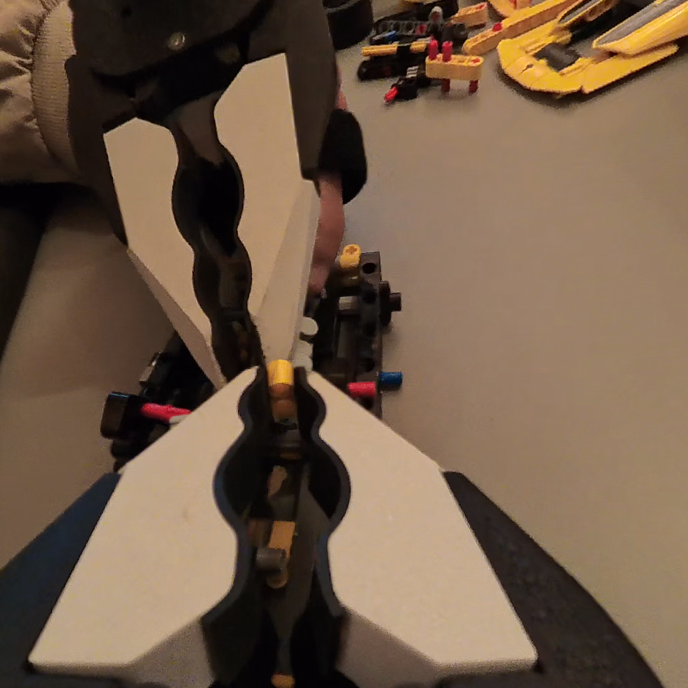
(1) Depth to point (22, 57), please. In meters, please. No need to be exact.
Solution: 0.27 m.
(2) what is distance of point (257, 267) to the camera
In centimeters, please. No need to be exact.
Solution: 16 cm.
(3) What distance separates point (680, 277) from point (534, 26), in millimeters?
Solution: 207 mm.
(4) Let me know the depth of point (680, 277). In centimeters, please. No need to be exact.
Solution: 21 cm.
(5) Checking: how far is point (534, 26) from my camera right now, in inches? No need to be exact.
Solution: 14 in.
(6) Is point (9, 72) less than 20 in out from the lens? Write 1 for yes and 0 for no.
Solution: 1
